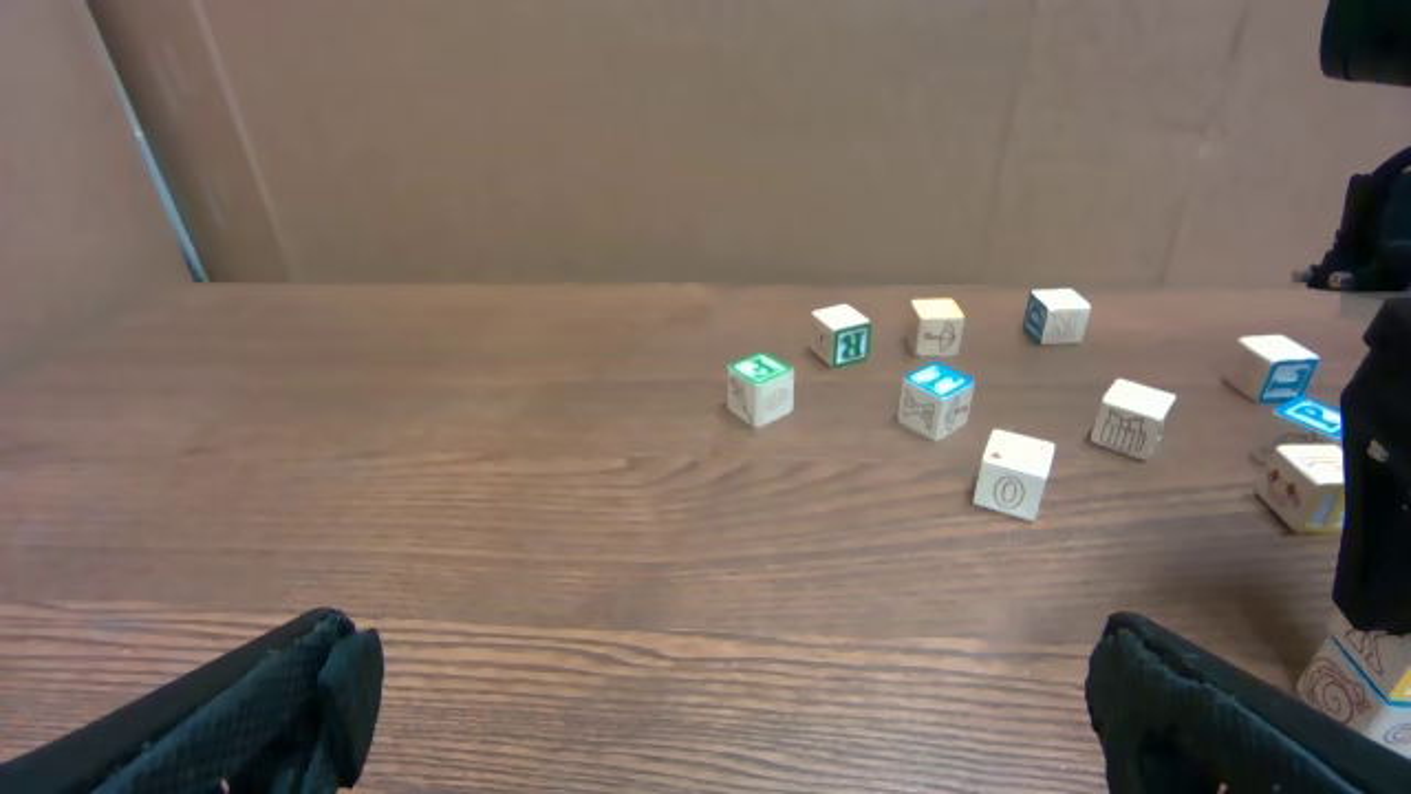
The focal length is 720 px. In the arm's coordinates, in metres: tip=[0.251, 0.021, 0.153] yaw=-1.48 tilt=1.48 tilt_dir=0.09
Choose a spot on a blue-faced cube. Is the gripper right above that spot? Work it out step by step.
Blue-faced cube: pixel (938, 387)
Spot straight below the gripper: below the image
Error right in the image ≈ 0.128 m
Error up in the image ≈ 0.283 m
Image right, in the arm's axes = (cos(yaw), sin(yaw)) = (cos(-1.48), sin(-1.48)) = (0.091, -0.996)
Image up, in the arm's axes = (-sin(yaw), cos(yaw)) = (0.996, 0.091)
Move = error right · image right + error up · image up = 0.128 · (0.091, -0.996) + 0.283 · (0.996, 0.091) = (0.294, -0.102) m
Target = tip + move = (0.251, 0.021) + (0.294, -0.102) = (0.545, -0.081) m
Distance to move = √(0.294² + (-0.102)²) = 0.311 m
Lined up (within 0.02 m)? 0.311 ≥ 0.02, so no
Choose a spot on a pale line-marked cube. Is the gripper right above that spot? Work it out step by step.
Pale line-marked cube: pixel (1017, 462)
Spot straight below the gripper: below the image
Error right in the image ≈ 0.148 m
Error up in the image ≈ 0.213 m
Image right, in the arm's axes = (cos(yaw), sin(yaw)) = (cos(-1.48), sin(-1.48)) = (0.091, -0.996)
Image up, in the arm's axes = (-sin(yaw), cos(yaw)) = (0.996, 0.091)
Move = error right · image right + error up · image up = 0.148 · (0.091, -0.996) + 0.213 · (0.996, 0.091) = (0.226, -0.128) m
Target = tip + move = (0.251, 0.021) + (0.226, -0.128) = (0.477, -0.107) m
Distance to move = √(0.226² + (-0.128)²) = 0.260 m
Lined up (within 0.02 m)? 0.260 ≥ 0.02, so no
